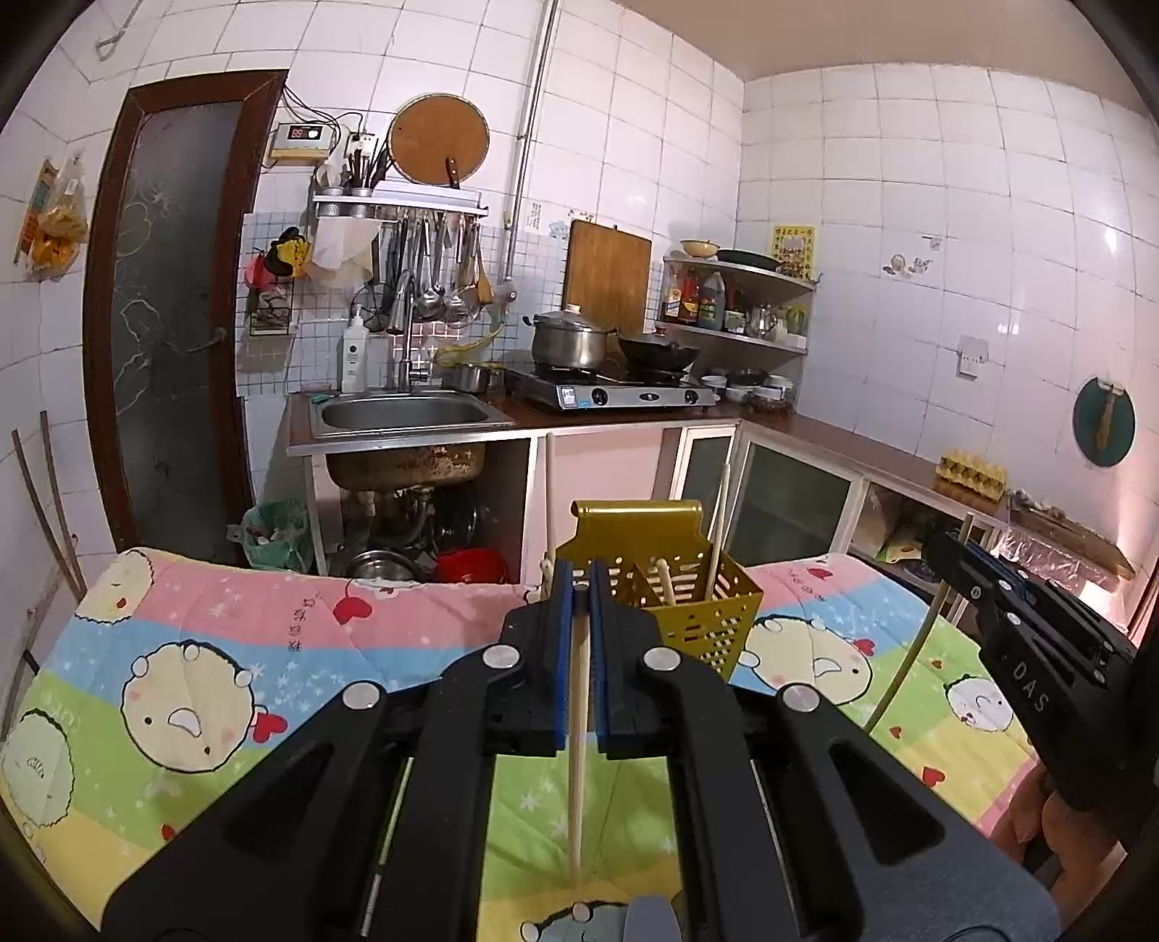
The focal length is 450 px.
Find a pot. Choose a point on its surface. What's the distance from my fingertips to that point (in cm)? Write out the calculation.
Where the fingertips would meet: pixel (578, 578), depth ≈ 13.1 cm
Pot: pixel (573, 341), depth ≈ 135.3 cm
Ahead = object depth - fingertip depth = 135.3 - 13.1 = 122.2 cm
Right of the fingertips ≈ -1.8 cm
Down from the fingertips ≈ -40.5 cm
Distance = √(ahead² + right² + down²) = √(122.2² + (-1.8)² + (-40.5)²) = 128.7 cm
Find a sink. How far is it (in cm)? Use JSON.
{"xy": [406, 414], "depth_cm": 115.0}
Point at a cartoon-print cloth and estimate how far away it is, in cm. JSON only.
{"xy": [218, 653], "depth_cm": 27.6}
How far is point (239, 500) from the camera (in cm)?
122.6
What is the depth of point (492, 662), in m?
0.077
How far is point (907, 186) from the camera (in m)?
1.321
